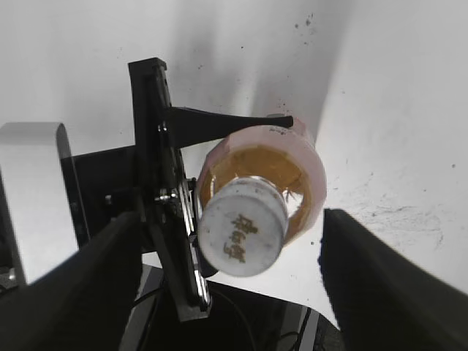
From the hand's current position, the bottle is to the right.
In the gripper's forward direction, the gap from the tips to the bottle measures 1.5cm.
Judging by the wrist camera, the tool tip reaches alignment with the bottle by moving up.
